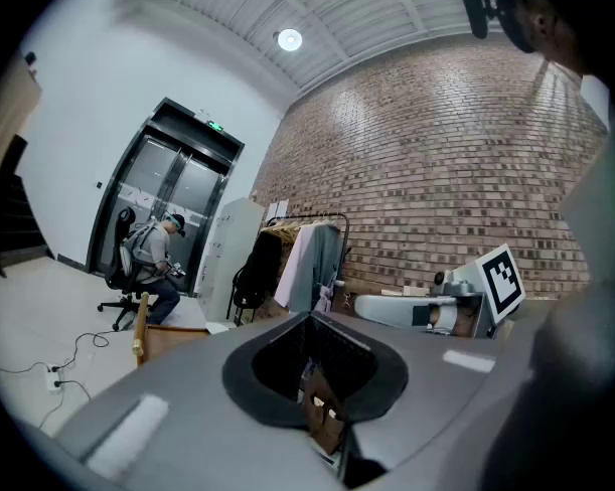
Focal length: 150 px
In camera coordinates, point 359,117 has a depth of 152.0 cm.
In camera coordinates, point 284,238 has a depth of 163.7 cm.
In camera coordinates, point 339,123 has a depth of 173.9 cm.
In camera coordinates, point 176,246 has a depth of 223.4 cm.
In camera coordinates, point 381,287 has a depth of 97.3 cm.
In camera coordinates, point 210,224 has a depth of 252.5 cm.
